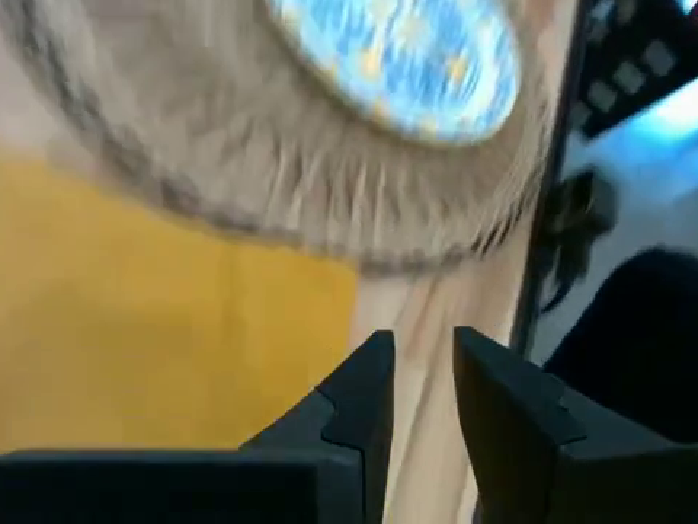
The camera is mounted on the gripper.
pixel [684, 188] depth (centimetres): 192.8
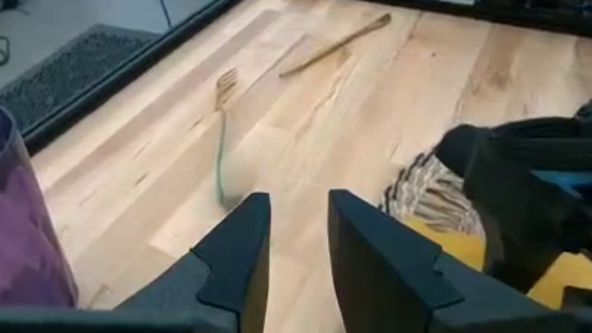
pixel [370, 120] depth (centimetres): 50.4
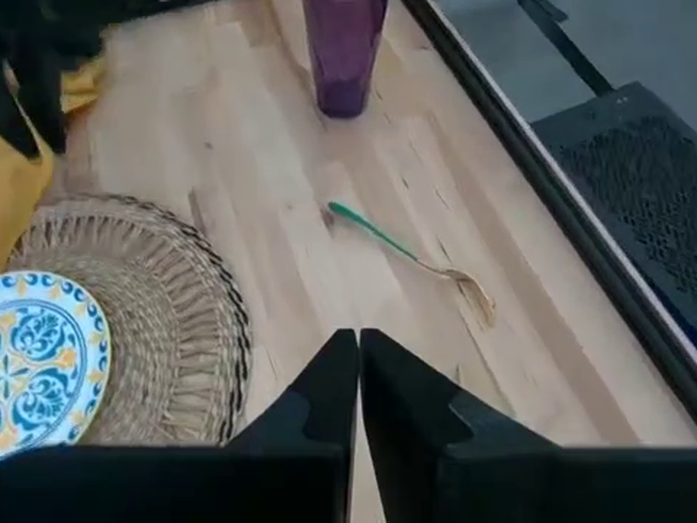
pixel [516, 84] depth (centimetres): 165.7
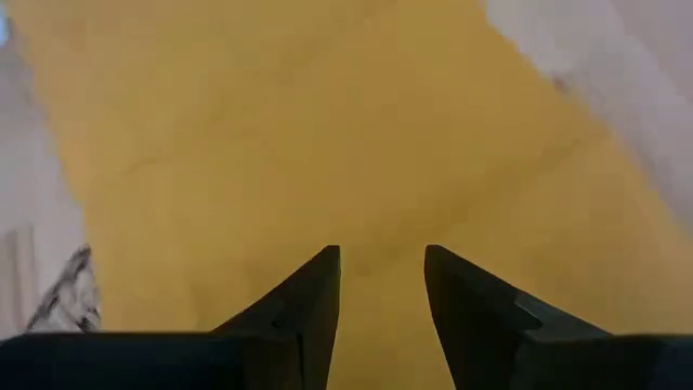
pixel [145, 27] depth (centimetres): 20.6
